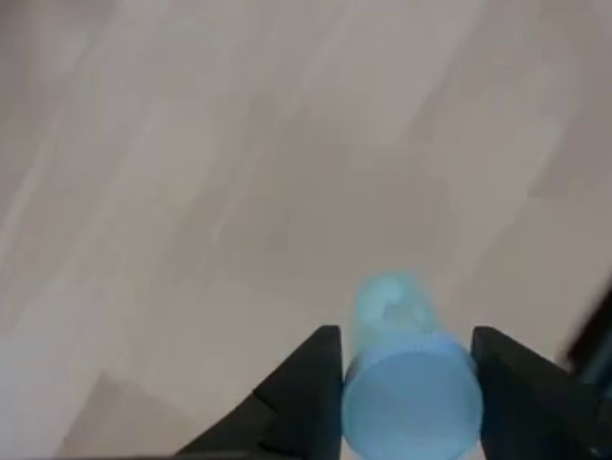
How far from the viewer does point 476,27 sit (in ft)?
0.565

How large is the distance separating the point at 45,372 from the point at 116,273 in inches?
1.65

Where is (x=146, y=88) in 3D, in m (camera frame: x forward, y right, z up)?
(0.171, -0.048, 0.043)

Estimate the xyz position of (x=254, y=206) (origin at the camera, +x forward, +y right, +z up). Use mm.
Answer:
(178, -16, 7)

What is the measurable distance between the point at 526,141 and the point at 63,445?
0.190m

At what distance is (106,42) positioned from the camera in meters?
0.169

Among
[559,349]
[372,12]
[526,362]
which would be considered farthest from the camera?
[559,349]

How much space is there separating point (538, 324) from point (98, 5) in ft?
0.587

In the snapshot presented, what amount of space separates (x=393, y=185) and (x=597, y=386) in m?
0.113

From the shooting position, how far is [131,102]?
17.2 centimetres

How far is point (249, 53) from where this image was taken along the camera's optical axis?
171 mm

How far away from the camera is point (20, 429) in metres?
0.186

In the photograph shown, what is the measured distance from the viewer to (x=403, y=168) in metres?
0.178

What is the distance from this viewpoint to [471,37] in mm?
173

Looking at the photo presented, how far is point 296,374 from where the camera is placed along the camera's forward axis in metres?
0.081

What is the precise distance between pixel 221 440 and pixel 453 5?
0.510 ft

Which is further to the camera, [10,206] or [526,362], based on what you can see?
[10,206]

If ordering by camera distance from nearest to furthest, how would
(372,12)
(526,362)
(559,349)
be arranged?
(526,362)
(372,12)
(559,349)

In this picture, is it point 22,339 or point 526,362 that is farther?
point 22,339

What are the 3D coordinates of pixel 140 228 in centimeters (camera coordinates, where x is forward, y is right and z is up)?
(17.8, -5.2, 0.0)

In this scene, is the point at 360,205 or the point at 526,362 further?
the point at 360,205

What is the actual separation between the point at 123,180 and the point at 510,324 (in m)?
0.142

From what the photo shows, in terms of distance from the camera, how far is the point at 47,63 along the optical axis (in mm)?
169
